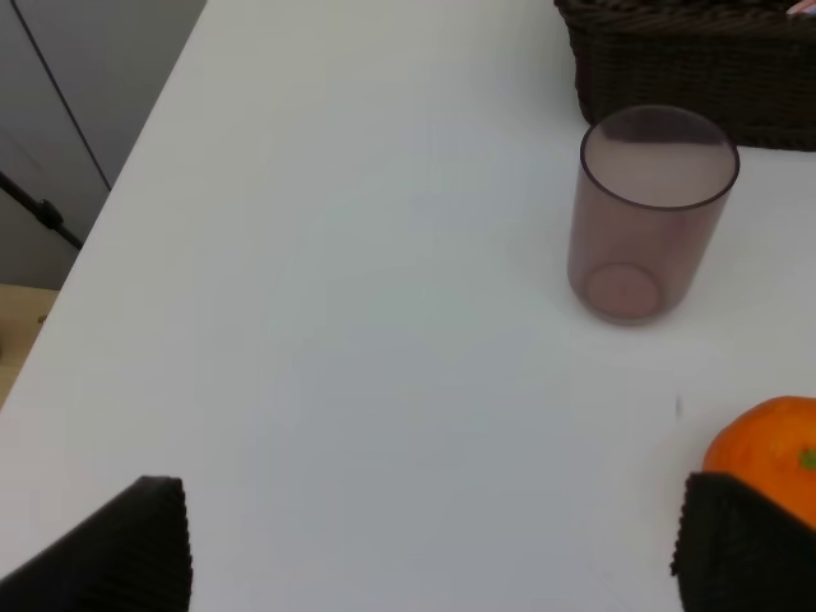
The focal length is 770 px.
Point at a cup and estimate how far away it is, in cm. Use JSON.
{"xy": [650, 209], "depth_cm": 33.7}
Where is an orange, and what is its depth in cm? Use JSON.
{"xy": [766, 439], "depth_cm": 32.2}
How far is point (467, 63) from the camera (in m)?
0.54
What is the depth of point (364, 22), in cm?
56.8
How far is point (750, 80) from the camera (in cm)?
43.4
